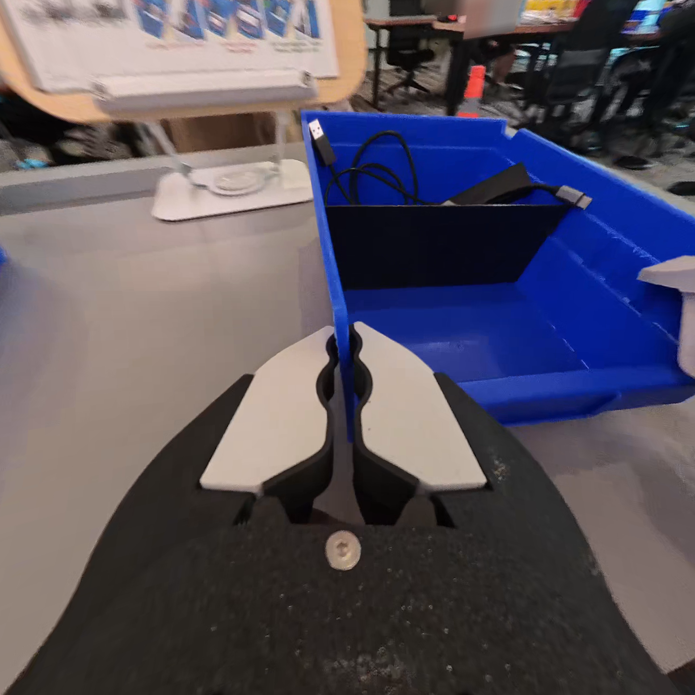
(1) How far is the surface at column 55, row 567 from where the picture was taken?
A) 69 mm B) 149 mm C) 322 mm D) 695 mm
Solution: B)
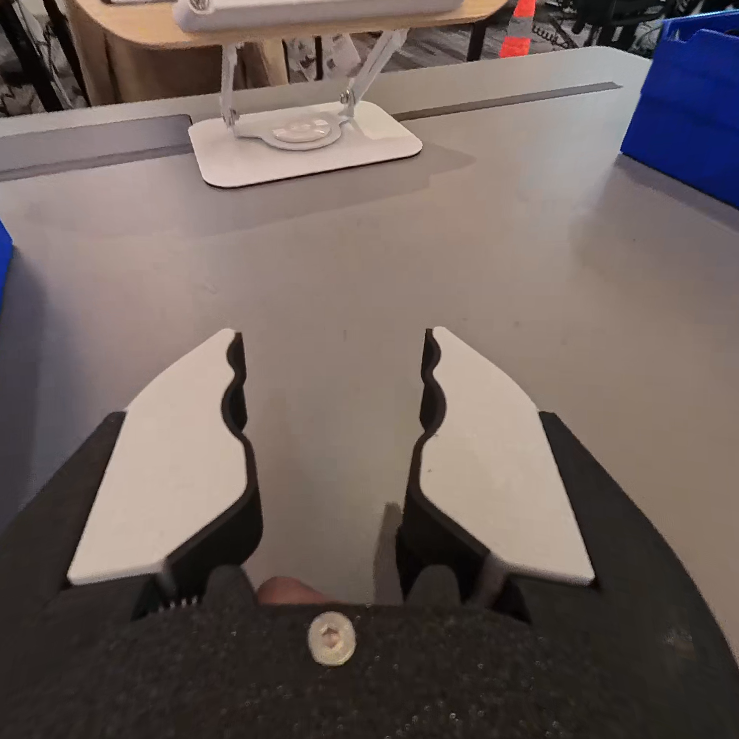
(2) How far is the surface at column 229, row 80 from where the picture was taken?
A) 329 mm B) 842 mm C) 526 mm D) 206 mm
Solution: A)
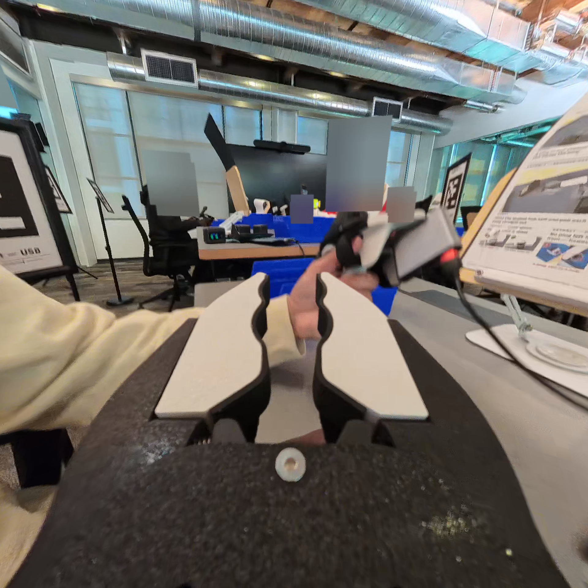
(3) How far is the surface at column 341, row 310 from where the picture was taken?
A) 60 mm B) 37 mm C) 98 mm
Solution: C)
